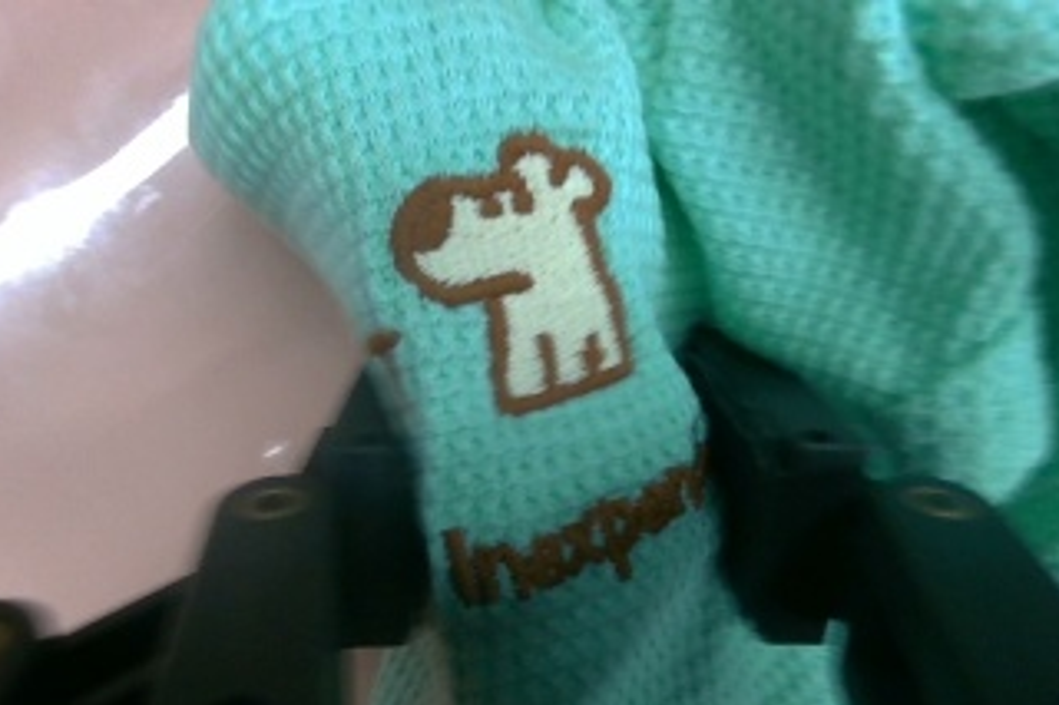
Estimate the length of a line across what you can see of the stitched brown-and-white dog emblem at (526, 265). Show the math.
Physical span: about 2.5 cm
Opposite edges: (478, 175), (592, 388)
Span in the image = sqrt((592 - 478)^2 + (388 - 175)^2) = 242 px
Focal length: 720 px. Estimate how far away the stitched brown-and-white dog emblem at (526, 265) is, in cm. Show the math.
Distance = focal length * physical span / span in the image = 720 * 2.5 / 242 = 7.4 cm
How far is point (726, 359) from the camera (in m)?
0.09
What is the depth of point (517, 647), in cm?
7.4
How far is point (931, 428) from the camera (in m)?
0.08
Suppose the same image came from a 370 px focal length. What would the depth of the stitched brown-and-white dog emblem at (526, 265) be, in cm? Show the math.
Distance = focal length * physical span / span in the image = 370 * 2.5 / 242 = 3.8 cm
